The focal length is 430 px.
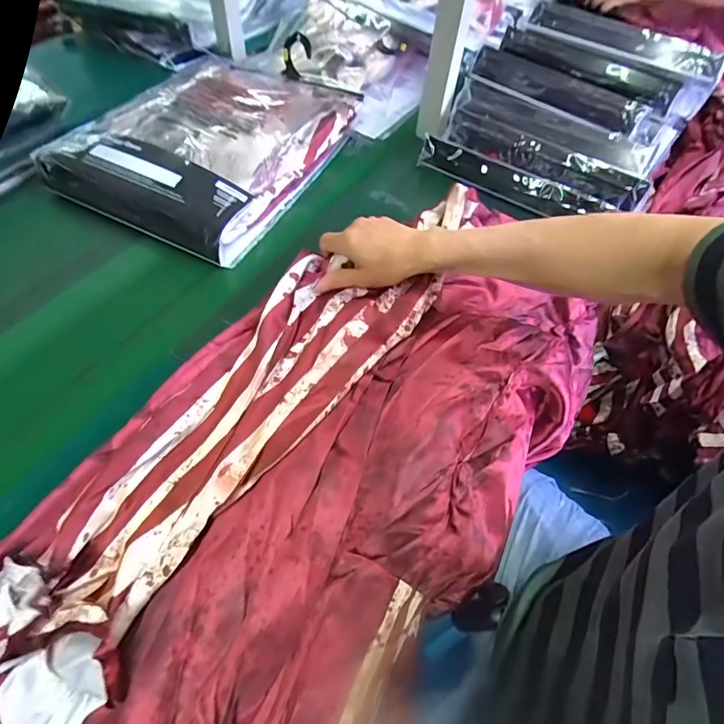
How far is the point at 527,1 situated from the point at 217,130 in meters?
0.946

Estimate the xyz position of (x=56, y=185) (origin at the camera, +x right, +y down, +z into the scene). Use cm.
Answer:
(-41.3, -23.9, 58.3)

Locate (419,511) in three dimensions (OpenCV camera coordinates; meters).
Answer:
(0.048, 0.123, 0.357)

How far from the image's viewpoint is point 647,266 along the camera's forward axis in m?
0.380

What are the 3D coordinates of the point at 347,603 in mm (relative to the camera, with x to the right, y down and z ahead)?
(-11, 182, 326)

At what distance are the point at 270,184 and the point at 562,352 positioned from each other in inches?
17.61

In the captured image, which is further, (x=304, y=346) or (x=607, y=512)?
(x=607, y=512)

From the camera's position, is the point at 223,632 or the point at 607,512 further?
the point at 607,512

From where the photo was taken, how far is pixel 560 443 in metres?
0.574

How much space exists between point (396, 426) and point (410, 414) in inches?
0.70

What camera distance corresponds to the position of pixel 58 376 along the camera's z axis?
549 millimetres

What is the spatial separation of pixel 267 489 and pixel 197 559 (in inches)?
2.93

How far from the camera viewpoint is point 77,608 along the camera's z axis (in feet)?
1.006

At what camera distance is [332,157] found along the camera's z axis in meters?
0.699

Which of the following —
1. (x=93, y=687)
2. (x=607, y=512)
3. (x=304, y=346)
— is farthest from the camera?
(x=607, y=512)

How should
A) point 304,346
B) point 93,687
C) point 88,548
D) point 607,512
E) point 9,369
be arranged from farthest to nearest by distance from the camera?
point 607,512 > point 9,369 > point 304,346 > point 88,548 > point 93,687

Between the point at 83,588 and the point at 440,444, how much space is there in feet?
1.006

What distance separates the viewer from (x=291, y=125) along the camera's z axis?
26.60 inches

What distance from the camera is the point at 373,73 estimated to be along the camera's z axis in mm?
805

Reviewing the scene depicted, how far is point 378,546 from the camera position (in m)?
0.335

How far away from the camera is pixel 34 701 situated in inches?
11.81

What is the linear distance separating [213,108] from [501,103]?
43.1cm

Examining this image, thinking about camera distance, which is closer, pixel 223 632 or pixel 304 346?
pixel 223 632
